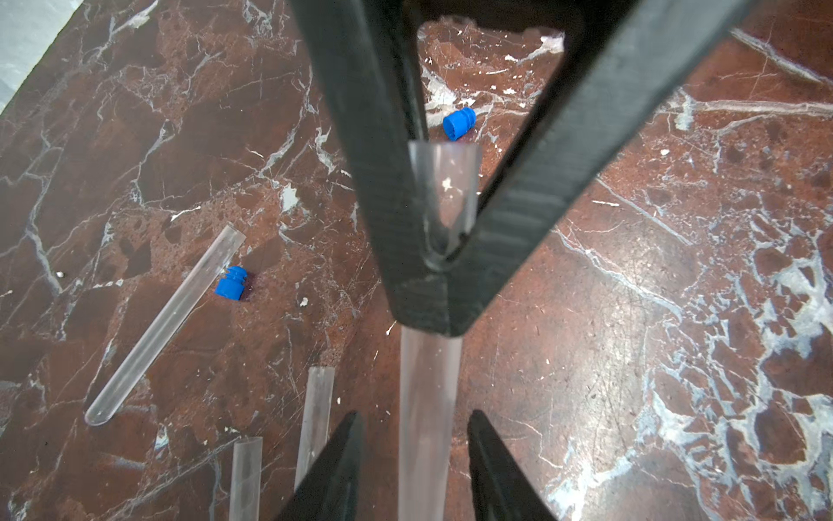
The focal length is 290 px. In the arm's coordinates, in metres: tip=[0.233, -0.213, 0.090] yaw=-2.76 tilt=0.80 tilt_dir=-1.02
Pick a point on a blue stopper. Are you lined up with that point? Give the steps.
Blue stopper: pixel (458, 122)
Going straight down, the gripper lands at: (439, 395)
Gap right in the image ≈ 0.021 m
Gap up in the image ≈ 0.164 m
Image right, in the arm's axes = (cos(yaw), sin(yaw)) = (cos(-2.76), sin(-2.76)) = (-0.928, -0.372)
Image up, in the arm's axes = (-sin(yaw), cos(yaw)) = (0.372, -0.928)
Move = gap right · image right + gap up · image up = 0.021 · (-0.928, -0.372) + 0.164 · (0.372, -0.928) = (0.042, -0.160) m
Goal = tip + move = (0.233, -0.213) + (0.042, -0.160) = (0.275, -0.373) m
Length of the move = √(0.042² + (-0.160)²) = 0.165 m
Lined up (within 0.02 m)? 0.165 ≥ 0.02, so no
